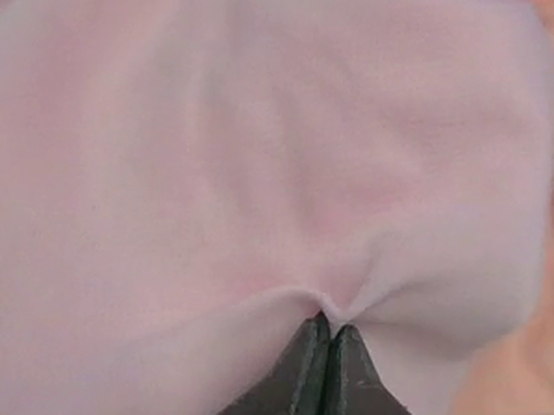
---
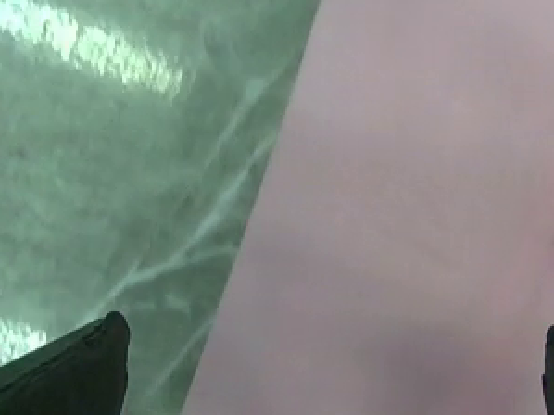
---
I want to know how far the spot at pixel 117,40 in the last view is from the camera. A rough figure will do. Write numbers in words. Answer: Nine inches
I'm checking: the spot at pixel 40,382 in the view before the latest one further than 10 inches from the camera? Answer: Nope
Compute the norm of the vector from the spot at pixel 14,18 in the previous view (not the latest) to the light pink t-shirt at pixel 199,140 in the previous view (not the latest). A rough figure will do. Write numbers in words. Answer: Two inches
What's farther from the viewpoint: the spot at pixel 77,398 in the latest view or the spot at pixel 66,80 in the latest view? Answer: The spot at pixel 66,80 in the latest view
